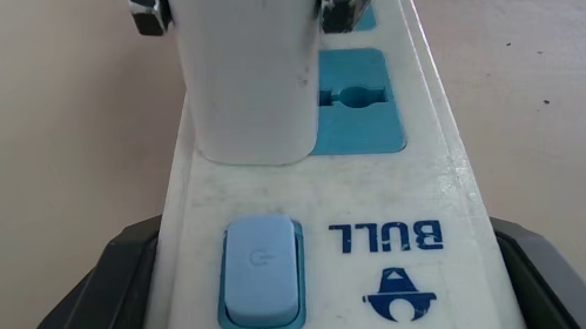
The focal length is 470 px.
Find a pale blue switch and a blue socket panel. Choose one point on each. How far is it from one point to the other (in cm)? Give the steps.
Pale blue switch: pixel (263, 274), depth ≈ 7.0 cm
Blue socket panel: pixel (361, 118), depth ≈ 9.4 cm
Offset in the image plane ≈ 3.4 cm
Depth offset = 9.4 − 7.0 = 2.4 cm
Distance = √(offset in the image plane² + depth offset²) = √(3.4² + 2.4²) = 4.2 cm
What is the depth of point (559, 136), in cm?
13.0
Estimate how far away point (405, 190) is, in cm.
8.2
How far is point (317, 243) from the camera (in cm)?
7.7
